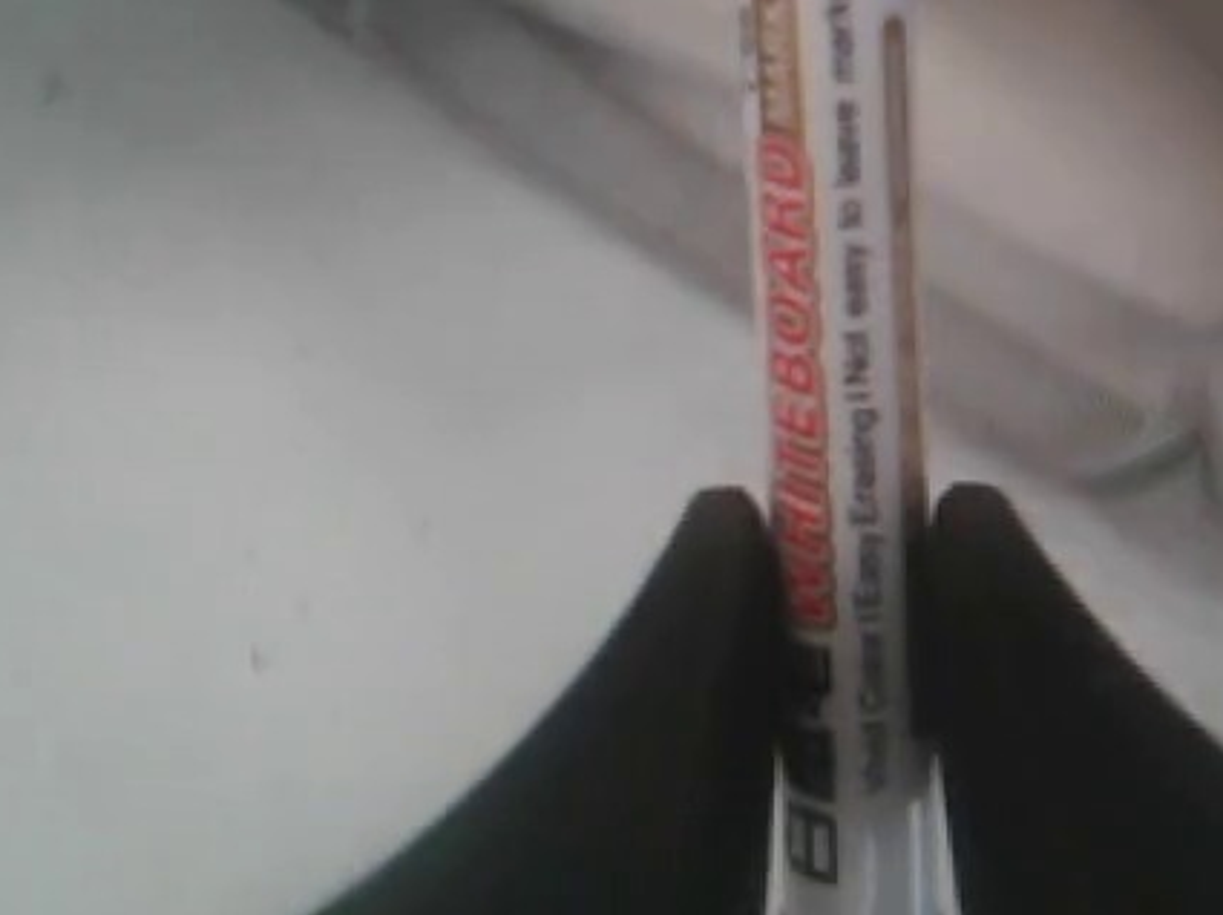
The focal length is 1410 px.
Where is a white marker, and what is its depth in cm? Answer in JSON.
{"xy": [830, 234], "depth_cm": 10.2}
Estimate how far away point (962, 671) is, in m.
0.091
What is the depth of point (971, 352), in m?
0.232
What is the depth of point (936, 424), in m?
0.232
